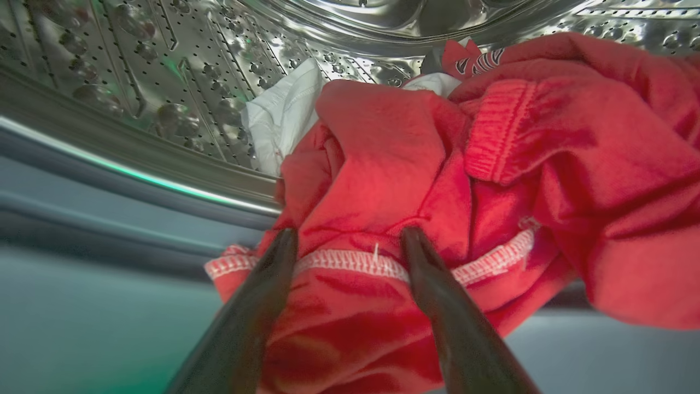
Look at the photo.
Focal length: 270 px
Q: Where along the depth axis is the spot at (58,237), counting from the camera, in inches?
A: 3 in
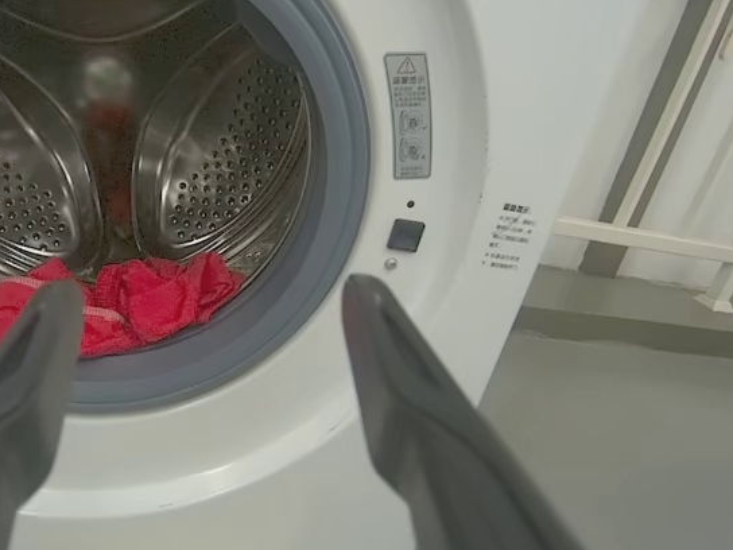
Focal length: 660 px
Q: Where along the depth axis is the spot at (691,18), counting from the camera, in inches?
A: 52 in
